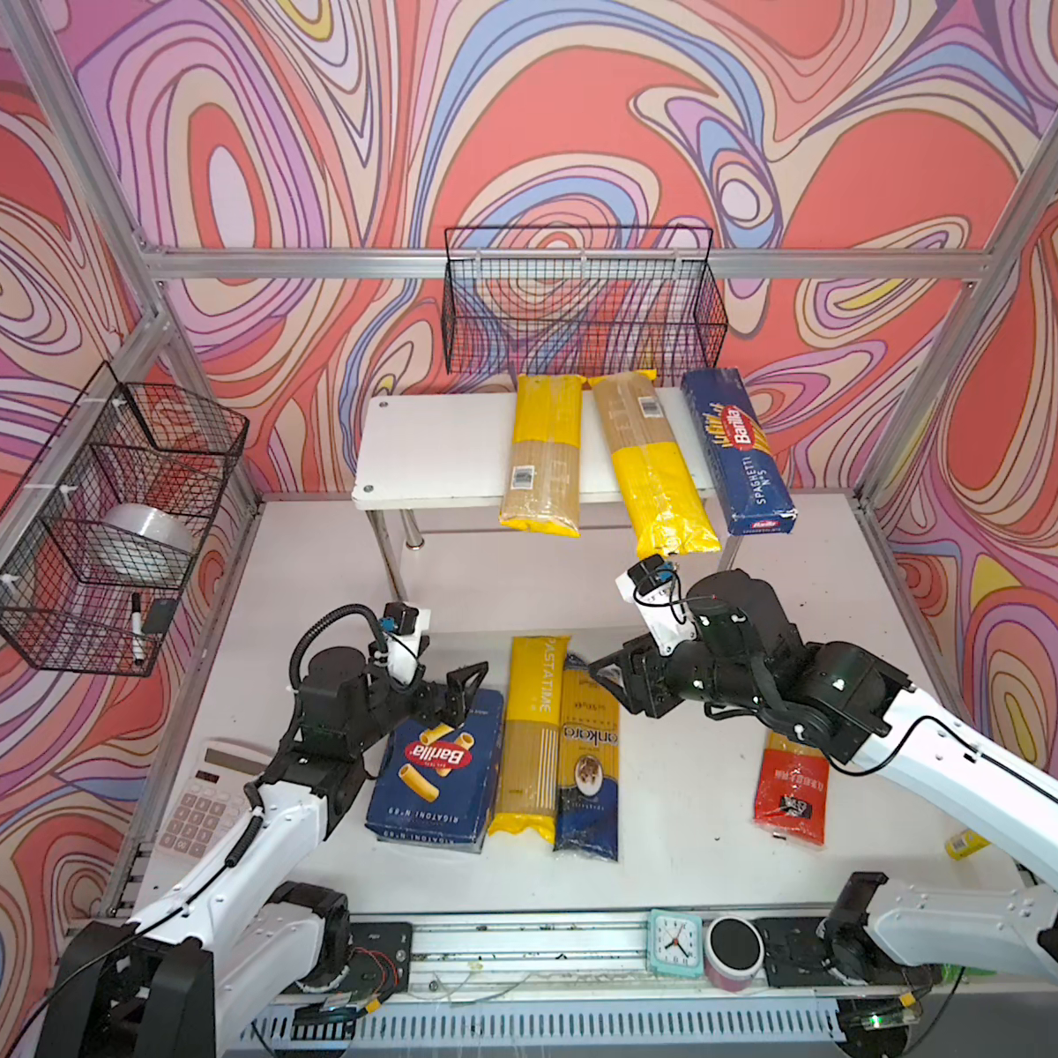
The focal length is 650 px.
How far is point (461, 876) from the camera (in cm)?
82.8
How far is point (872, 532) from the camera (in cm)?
125.0
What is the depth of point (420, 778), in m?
0.82
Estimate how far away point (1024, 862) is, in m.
0.45
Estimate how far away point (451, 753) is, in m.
0.84
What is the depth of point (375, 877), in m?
0.83
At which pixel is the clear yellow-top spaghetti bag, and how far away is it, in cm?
(544, 495), 72.4 cm
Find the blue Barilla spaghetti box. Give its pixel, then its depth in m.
(757, 502), 0.690 m
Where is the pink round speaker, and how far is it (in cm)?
(733, 947), 70.9 cm
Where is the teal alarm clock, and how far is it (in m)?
(674, 937), 0.748 m
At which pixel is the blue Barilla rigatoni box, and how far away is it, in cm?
(433, 788), 81.2 cm
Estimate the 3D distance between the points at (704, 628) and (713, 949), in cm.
40.7
